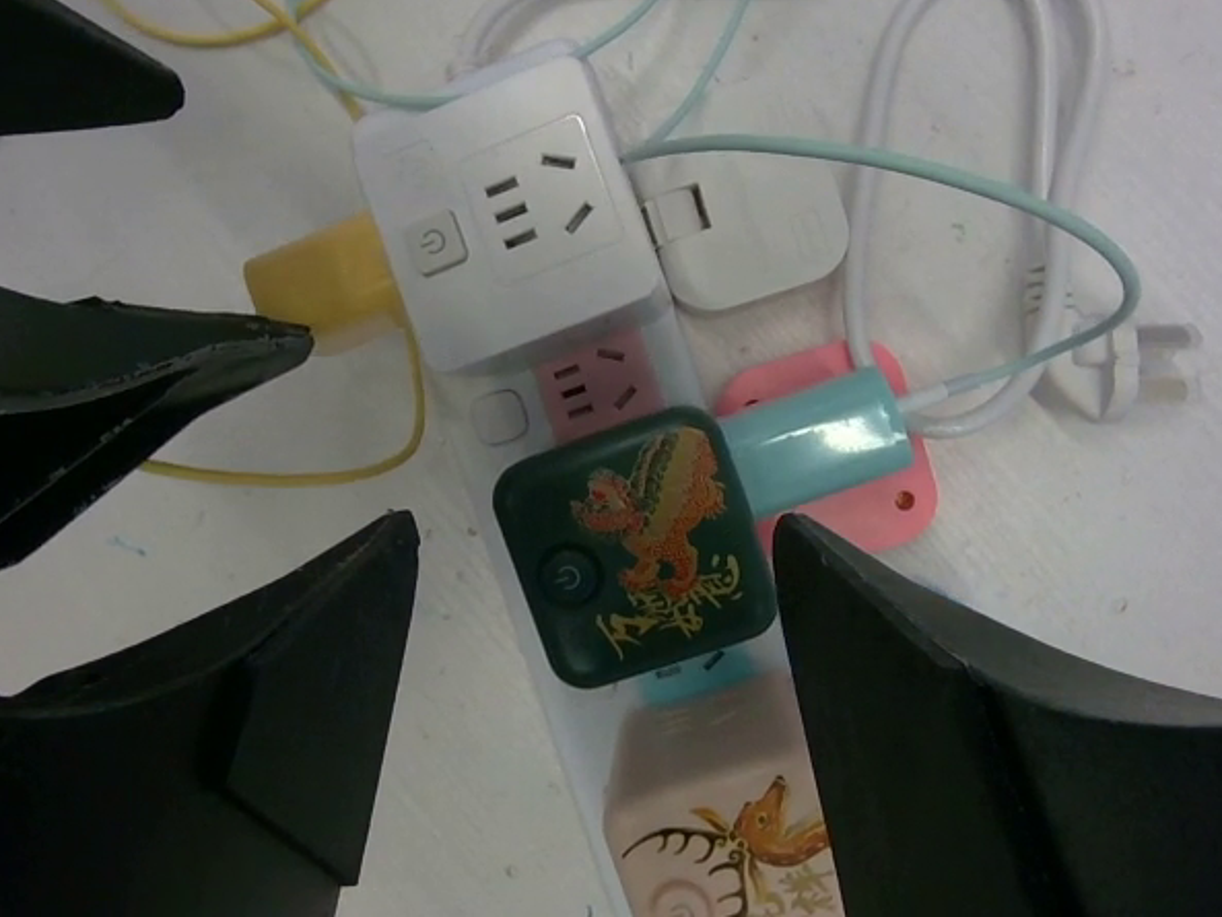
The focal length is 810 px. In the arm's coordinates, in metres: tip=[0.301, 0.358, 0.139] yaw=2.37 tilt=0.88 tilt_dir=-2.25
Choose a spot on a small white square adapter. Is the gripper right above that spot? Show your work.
Small white square adapter: at (499, 196)
Spot straight below the gripper: (616, 511)
Gap right in the picture: about -0.027 m
Gap up in the picture: about 0.074 m
Picture right, in the arm's axes = (cos(yaw), sin(yaw)) = (cos(2.37), sin(2.37)) = (-0.717, 0.697)
Picture up, in the arm's axes = (-sin(yaw), cos(yaw)) = (-0.697, -0.717)
Move = gap right * picture right + gap up * picture up = -0.027 * (-0.717, 0.697) + 0.074 * (-0.697, -0.717) = (-0.032, -0.072) m
Target = tip + move = (0.301, 0.358) + (-0.032, -0.072) = (0.269, 0.286) m
Length of the move = sqrt((-0.032)^2 + (-0.072)^2) = 0.079 m
Lined up (within 0.02 m)? 0.079 >= 0.02, so no
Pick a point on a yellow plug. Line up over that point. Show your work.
Yellow plug: at (326, 283)
Spot straight below the gripper: (616, 511)
Gap right in the picture: about -0.077 m
Gap up in the picture: about 0.058 m
Picture right, in the arm's axes = (cos(yaw), sin(yaw)) = (cos(2.37), sin(2.37)) = (-0.717, 0.697)
Picture up, in the arm's axes = (-sin(yaw), cos(yaw)) = (-0.697, -0.717)
Move = gap right * picture right + gap up * picture up = -0.077 * (-0.717, 0.697) + 0.058 * (-0.697, -0.717) = (0.015, -0.095) m
Target = tip + move = (0.301, 0.358) + (0.015, -0.095) = (0.316, 0.263) m
Length of the move = sqrt(0.015^2 + (-0.095)^2) = 0.096 m
Already lined up (within 0.02 m)? 0.096 >= 0.02, so no
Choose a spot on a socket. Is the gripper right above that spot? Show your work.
Socket: at (600, 386)
Spot straight below the gripper: (616, 511)
Gap right in the picture: about -0.011 m
Gap up in the picture: about 0.033 m
Picture right, in the arm's axes = (cos(yaw), sin(yaw)) = (cos(2.37), sin(2.37)) = (-0.717, 0.697)
Picture up, in the arm's axes = (-sin(yaw), cos(yaw)) = (-0.697, -0.717)
Move = gap right * picture right + gap up * picture up = -0.011 * (-0.717, 0.697) + 0.033 * (-0.697, -0.717) = (-0.015, -0.031) m
Target = tip + move = (0.301, 0.358) + (-0.015, -0.031) = (0.286, 0.327) m
Length of the move = sqrt((-0.015)^2 + (-0.031)^2) = 0.034 m
Lined up (within 0.02 m)? 0.034 >= 0.02, so no
